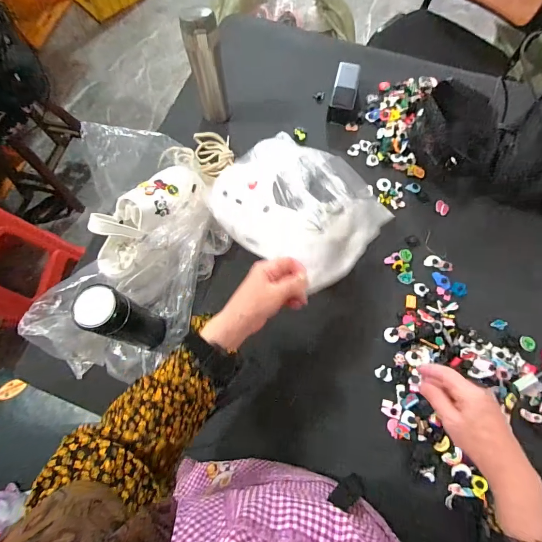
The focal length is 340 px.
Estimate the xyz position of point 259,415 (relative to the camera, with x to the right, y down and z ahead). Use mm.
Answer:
(-21, 250, 586)

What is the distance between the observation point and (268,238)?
51.9 cm

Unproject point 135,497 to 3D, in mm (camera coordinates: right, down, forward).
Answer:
(-127, 212, 316)

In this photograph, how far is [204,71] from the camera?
2.197ft

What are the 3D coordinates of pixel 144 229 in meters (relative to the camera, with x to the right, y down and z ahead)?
(-0.220, -0.073, 0.592)

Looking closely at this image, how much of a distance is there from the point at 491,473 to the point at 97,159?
753mm

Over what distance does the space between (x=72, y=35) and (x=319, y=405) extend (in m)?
2.56

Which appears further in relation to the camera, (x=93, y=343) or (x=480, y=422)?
(x=93, y=343)

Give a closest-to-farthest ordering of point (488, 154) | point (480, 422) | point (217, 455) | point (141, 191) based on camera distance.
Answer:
point (480, 422), point (217, 455), point (141, 191), point (488, 154)

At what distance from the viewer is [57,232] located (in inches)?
66.86

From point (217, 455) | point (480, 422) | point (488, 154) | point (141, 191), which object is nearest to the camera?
point (480, 422)

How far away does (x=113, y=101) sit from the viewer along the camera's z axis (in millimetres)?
1802

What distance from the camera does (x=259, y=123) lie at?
3.447 feet

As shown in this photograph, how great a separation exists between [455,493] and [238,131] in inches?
40.27

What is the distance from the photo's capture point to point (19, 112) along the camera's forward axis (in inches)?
45.05

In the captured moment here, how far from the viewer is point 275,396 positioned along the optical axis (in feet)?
1.97

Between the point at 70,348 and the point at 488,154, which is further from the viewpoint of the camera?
the point at 488,154

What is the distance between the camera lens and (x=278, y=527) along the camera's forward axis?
0.886 ft

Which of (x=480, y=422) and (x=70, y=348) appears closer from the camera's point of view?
(x=480, y=422)

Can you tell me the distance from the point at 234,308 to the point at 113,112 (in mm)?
1787

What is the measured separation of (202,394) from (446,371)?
291 mm

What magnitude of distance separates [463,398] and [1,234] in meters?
1.39

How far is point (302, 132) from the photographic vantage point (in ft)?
2.50
